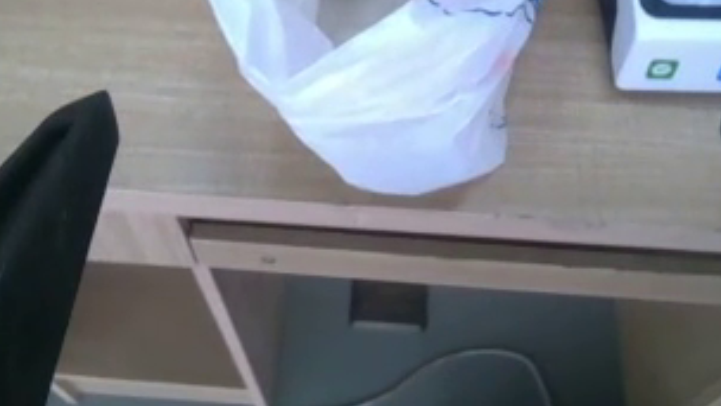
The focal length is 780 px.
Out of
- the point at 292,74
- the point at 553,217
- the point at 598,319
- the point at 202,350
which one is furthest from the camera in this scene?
the point at 598,319

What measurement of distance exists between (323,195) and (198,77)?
0.123 meters

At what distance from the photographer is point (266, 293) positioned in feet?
3.247

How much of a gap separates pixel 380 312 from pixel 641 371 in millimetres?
370

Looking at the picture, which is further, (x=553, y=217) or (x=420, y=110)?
(x=553, y=217)

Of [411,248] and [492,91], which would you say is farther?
[411,248]

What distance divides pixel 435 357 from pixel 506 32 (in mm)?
805

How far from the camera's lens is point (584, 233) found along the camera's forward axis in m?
0.478

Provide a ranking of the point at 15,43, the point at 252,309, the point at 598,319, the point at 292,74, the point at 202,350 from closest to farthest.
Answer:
1. the point at 292,74
2. the point at 15,43
3. the point at 252,309
4. the point at 202,350
5. the point at 598,319

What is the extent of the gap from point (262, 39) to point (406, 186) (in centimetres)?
12.1

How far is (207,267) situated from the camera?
648 mm

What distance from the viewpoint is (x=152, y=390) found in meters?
1.077

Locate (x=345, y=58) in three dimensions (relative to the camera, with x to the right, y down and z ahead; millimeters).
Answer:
(-8, -71, 387)

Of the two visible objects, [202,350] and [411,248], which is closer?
[411,248]

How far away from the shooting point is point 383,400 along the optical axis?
1132mm

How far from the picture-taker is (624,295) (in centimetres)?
60.2

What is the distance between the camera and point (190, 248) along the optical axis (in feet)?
1.907

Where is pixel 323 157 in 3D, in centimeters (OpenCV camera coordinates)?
(-2.2, -2.5, 44.3)

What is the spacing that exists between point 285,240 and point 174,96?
12.8 centimetres

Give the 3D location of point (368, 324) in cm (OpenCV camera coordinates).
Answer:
(1.0, 18.0, 118.6)

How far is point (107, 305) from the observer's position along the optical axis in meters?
1.065

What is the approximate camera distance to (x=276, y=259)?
23.07 inches

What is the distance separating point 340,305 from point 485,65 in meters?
0.814
